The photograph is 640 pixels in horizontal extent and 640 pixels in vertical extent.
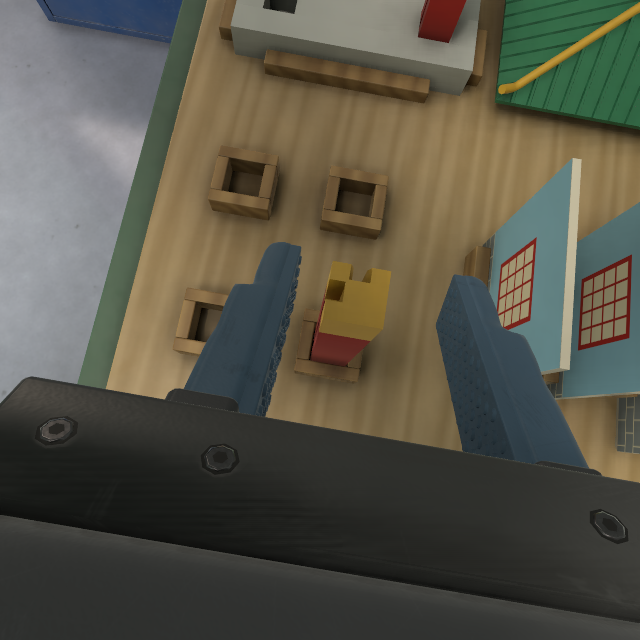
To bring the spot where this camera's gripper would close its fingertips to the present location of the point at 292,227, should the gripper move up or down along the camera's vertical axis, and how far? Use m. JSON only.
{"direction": "up", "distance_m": 0.053}

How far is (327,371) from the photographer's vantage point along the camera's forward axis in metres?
0.288

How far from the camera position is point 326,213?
12.14 inches

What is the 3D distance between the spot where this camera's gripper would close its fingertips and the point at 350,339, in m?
0.054

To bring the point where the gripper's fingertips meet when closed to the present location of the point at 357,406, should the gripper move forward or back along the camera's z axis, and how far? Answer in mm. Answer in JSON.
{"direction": "forward", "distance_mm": 151}

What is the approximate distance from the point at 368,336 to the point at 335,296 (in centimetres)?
2.1

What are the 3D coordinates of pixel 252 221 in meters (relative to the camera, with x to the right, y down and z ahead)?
(-0.046, -0.068, 0.323)

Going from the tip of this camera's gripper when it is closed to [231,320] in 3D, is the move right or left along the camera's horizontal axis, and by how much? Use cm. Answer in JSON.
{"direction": "left", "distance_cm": 3.6}

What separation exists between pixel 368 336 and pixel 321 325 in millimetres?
20

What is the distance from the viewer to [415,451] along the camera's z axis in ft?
0.215

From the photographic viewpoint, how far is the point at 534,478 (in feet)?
0.213

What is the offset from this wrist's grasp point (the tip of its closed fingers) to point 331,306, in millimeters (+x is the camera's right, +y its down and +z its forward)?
(-12, 6, 19)

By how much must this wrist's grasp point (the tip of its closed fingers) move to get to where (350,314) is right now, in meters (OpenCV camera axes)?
(-0.005, 0.009, 0.019)

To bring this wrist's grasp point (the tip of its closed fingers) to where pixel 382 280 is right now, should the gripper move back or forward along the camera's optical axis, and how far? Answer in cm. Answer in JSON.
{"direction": "forward", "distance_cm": 2.2}

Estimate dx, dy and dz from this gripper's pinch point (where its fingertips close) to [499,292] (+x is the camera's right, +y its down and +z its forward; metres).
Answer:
(0.090, -0.005, 0.127)

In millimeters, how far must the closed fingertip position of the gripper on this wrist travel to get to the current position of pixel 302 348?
144

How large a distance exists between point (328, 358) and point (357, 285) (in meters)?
0.107

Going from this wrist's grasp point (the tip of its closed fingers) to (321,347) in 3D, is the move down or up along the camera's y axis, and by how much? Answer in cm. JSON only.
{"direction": "down", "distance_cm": 2.5}

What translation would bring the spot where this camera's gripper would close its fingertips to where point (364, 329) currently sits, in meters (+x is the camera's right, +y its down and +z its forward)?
(0.000, 0.014, 0.025)

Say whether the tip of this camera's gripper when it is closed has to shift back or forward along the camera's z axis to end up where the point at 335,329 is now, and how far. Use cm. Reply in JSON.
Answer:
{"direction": "forward", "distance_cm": 3.4}
